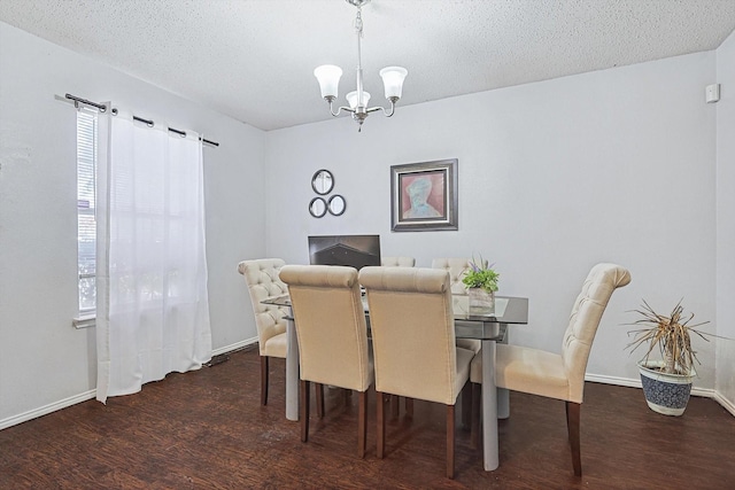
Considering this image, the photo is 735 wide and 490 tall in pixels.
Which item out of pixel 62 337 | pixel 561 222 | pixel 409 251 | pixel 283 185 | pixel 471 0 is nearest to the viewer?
pixel 471 0

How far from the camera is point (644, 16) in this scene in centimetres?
227

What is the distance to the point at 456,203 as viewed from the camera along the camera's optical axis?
11.5ft

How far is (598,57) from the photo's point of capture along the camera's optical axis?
279 centimetres

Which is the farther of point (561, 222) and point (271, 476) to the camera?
point (561, 222)

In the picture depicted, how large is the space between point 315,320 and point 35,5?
7.88 feet

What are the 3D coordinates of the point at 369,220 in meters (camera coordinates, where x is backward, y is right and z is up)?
(-3.96, 0.02, 0.25)

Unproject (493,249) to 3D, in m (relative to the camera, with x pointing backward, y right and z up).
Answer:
(-3.39, 1.13, -0.04)

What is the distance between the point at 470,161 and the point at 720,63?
180cm

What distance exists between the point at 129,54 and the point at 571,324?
341 centimetres

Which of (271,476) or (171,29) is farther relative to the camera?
(171,29)

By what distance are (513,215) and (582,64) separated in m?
1.25

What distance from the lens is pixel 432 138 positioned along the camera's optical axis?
143 inches

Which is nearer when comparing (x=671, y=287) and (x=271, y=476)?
(x=271, y=476)

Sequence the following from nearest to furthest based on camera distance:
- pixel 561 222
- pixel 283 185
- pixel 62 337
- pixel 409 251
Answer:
pixel 62 337
pixel 561 222
pixel 409 251
pixel 283 185

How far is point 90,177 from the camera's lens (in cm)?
280

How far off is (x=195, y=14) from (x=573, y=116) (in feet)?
9.35

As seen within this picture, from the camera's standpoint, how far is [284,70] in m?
2.96

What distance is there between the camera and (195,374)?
3.29 m

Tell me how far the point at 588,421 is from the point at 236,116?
162 inches

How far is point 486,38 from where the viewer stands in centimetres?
251

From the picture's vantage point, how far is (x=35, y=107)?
249 centimetres

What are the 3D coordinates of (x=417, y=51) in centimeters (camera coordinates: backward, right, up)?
(-267, 35, 137)
